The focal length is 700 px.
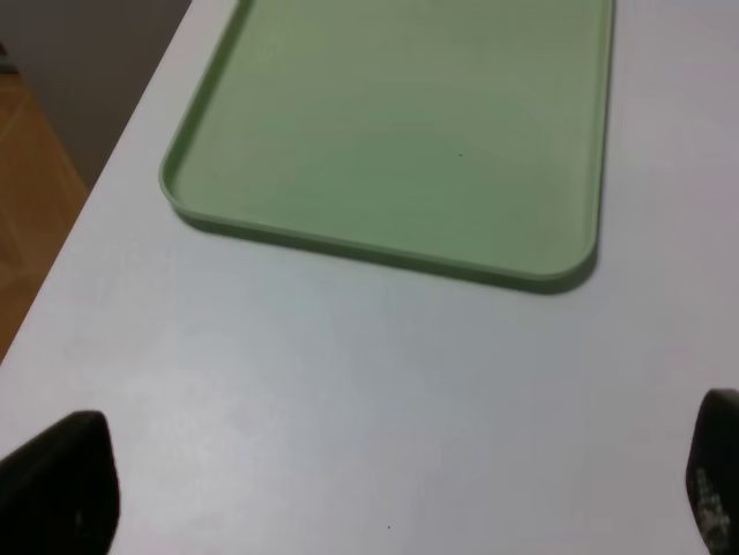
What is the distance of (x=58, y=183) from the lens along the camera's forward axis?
1.37 m

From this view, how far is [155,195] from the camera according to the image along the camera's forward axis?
0.43 meters

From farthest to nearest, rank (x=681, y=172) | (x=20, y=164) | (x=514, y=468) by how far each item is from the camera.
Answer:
(x=20, y=164) > (x=681, y=172) > (x=514, y=468)

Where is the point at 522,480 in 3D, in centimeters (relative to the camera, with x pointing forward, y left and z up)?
(34.2, -7.4, -10.0)

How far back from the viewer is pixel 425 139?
17.83 inches

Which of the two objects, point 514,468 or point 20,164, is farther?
point 20,164

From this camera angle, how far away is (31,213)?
1.33 meters

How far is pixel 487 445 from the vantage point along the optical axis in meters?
0.35

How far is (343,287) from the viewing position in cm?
39.8

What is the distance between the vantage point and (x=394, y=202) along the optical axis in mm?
427

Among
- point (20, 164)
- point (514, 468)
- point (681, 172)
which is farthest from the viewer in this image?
point (20, 164)

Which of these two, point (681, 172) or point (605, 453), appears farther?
point (681, 172)

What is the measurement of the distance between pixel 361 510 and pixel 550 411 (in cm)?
10.8

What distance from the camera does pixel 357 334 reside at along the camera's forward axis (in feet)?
1.26

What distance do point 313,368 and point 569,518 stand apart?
14.5 centimetres

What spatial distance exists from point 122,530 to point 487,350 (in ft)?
0.66

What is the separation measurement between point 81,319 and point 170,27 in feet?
1.96

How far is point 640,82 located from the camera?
1.570 ft

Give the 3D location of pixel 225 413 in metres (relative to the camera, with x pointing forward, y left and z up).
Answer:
(0.361, 0.073, -0.072)

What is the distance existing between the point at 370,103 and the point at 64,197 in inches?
41.41

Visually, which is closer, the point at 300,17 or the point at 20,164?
the point at 300,17

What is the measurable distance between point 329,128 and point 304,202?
6.1 cm

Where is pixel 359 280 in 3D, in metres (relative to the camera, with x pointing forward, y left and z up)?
(0.401, 0.005, -0.004)
